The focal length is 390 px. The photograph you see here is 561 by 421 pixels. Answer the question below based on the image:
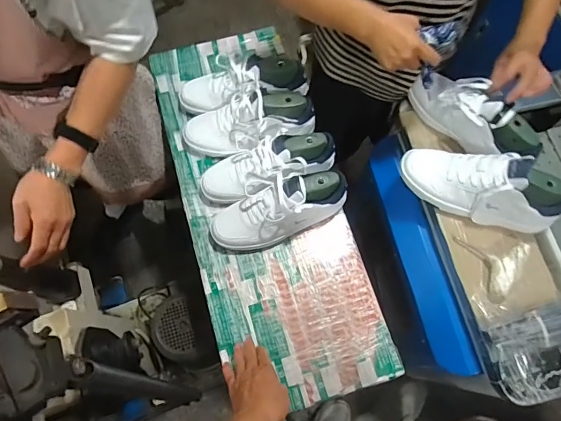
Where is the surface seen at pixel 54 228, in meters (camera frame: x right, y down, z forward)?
(-0.346, 0.028, 0.595)

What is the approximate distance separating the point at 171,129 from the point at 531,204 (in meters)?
0.717

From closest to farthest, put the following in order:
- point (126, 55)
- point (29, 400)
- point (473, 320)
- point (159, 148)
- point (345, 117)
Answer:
point (29, 400)
point (126, 55)
point (473, 320)
point (159, 148)
point (345, 117)

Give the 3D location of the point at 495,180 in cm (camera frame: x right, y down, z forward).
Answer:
(35.6, -4.9, 64.6)

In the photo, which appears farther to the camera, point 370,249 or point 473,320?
point 370,249

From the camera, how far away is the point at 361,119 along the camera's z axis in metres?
1.137

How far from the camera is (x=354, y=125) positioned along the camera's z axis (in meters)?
1.161

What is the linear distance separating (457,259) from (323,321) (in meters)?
0.272

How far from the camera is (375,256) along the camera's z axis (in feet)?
4.172

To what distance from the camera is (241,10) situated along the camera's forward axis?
1.929m

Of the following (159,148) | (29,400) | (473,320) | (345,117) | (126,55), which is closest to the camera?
(29,400)

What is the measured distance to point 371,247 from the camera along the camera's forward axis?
1.272 meters

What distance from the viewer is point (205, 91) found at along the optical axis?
0.829 metres

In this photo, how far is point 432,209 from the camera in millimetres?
740

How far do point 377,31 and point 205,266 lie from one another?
20.37 inches

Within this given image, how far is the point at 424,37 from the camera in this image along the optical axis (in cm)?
62.3

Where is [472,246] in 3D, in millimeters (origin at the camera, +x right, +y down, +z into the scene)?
(353, 65, 717)

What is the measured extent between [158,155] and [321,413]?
3.153 feet

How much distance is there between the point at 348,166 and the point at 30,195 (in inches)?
36.58

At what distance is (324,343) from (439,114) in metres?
0.490

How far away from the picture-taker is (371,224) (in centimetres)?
124.4

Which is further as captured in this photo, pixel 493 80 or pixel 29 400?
pixel 493 80

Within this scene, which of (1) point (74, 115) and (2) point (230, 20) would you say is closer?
(1) point (74, 115)
